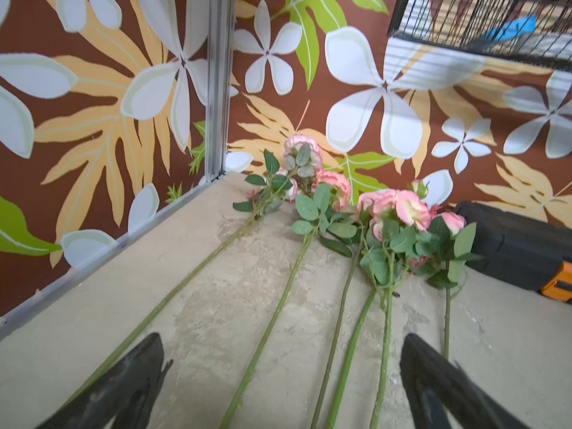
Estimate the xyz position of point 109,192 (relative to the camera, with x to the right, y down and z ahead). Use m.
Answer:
(-0.241, -0.028, 0.323)

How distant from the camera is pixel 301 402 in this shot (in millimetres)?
190

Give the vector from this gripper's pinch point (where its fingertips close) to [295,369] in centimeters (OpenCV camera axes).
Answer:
(1.0, 7.6, 11.4)

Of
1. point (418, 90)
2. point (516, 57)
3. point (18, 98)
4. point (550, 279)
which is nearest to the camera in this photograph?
point (18, 98)

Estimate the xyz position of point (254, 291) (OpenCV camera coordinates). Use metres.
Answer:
(-0.036, 0.081, 0.270)

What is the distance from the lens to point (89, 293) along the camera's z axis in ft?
0.758

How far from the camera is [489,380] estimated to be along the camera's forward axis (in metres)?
0.236

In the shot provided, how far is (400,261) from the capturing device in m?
0.304

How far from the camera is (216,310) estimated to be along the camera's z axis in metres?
0.242

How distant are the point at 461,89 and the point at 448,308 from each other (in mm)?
349

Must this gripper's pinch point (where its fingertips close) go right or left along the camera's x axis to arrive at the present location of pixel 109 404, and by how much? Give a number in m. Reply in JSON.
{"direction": "left", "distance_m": 0.047}

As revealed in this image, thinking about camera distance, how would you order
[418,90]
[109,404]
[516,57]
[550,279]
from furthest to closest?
[418,90]
[550,279]
[516,57]
[109,404]

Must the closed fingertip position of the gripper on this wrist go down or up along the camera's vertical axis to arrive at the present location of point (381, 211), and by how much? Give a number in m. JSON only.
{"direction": "up", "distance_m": 0.053}

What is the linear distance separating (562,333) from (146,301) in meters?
0.496

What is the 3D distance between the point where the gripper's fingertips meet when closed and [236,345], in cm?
14.2

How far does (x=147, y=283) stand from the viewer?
0.829 feet

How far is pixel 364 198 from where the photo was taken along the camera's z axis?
440mm

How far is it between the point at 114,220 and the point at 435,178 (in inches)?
22.66

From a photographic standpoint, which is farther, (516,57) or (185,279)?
(516,57)

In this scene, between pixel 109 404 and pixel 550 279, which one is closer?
pixel 109 404

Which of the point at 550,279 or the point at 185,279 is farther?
the point at 550,279

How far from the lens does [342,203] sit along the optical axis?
1.390 feet

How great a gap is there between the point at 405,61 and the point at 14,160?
1.775 feet

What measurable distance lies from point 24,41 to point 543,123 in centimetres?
69.4

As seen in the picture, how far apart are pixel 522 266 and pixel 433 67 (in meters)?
0.328

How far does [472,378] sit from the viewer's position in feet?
0.771

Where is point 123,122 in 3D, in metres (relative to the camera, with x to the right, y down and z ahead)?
(-0.216, -0.114, 0.314)
